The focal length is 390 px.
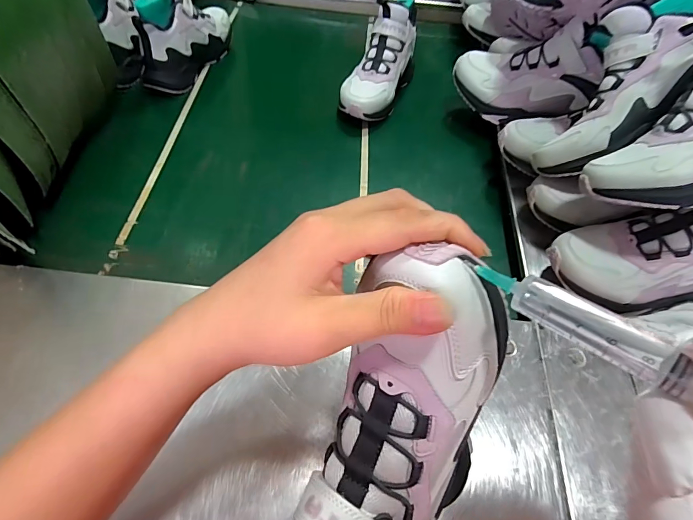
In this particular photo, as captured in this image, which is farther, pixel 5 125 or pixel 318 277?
pixel 5 125

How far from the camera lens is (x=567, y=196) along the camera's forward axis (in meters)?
0.465

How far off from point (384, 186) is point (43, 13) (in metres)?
0.473

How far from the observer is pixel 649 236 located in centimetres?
40.2

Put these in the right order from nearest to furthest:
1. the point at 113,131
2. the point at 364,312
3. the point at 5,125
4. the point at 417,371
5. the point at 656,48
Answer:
the point at 364,312, the point at 417,371, the point at 656,48, the point at 5,125, the point at 113,131

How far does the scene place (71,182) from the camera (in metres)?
0.550

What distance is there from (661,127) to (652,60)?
0.284 feet

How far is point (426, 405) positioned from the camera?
19.9 centimetres

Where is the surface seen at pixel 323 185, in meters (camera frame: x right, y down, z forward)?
(-0.034, -0.114, 0.600)

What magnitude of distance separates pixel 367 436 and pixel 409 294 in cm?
8.4

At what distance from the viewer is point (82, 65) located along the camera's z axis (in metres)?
0.543

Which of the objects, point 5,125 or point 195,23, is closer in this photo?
point 5,125

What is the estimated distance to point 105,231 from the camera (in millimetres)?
511

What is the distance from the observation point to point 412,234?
0.604 feet

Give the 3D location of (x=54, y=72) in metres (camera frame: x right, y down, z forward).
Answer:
(-0.366, -0.236, 0.498)

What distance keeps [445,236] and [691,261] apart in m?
0.361

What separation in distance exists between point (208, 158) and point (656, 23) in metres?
0.582

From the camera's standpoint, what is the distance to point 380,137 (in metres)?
0.657

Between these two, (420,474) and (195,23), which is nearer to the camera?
(420,474)

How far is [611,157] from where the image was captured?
1.259 feet

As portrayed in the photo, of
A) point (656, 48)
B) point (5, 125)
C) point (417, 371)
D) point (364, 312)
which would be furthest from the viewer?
point (5, 125)

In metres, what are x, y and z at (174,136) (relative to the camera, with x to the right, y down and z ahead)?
(-0.277, -0.199, 0.636)

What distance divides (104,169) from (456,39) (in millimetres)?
764
